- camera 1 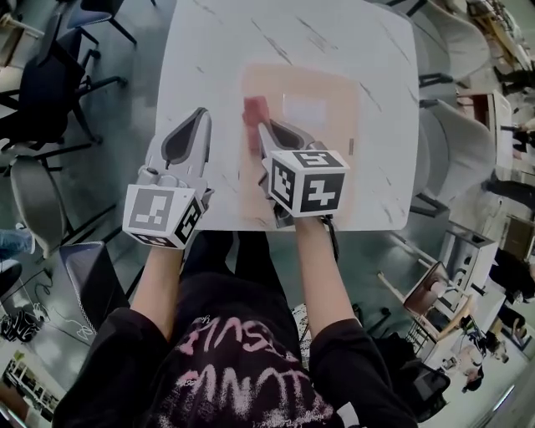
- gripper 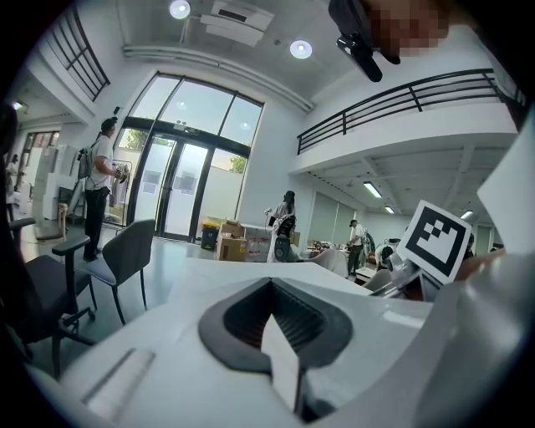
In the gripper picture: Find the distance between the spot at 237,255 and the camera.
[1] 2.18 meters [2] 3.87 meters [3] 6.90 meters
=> [1] 2.18 meters
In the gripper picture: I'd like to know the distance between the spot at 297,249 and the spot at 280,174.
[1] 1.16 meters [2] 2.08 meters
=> [2] 2.08 meters
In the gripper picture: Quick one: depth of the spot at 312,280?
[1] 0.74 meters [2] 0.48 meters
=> [2] 0.48 meters
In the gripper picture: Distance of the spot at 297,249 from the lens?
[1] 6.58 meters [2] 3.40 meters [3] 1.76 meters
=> [2] 3.40 meters
